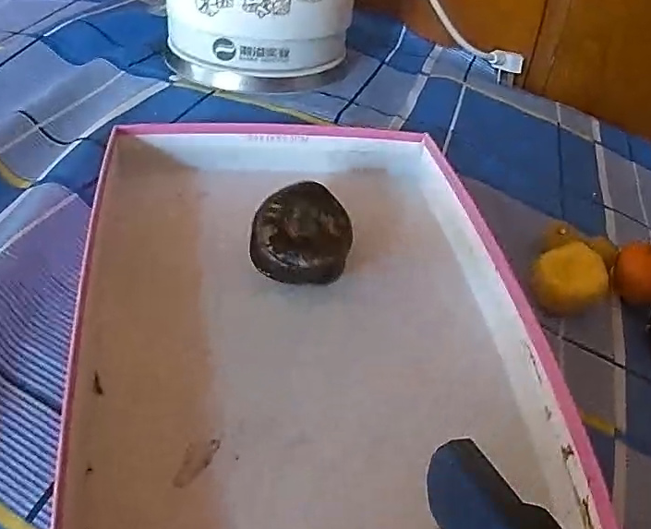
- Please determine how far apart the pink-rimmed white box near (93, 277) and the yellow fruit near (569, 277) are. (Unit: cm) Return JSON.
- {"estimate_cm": 23.8}
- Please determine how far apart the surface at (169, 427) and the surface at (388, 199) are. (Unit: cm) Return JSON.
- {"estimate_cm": 18.7}
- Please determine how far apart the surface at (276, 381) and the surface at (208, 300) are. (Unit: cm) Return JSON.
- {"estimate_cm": 5.1}
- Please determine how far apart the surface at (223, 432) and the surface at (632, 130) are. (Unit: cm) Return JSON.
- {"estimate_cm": 53.3}
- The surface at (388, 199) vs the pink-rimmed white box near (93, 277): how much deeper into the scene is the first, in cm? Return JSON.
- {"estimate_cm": 10.5}
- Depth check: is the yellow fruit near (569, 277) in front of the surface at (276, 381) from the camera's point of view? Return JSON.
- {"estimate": false}
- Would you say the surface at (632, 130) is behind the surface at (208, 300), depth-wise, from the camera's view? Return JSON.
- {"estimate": true}
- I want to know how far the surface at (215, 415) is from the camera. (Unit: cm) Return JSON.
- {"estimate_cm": 20.8}
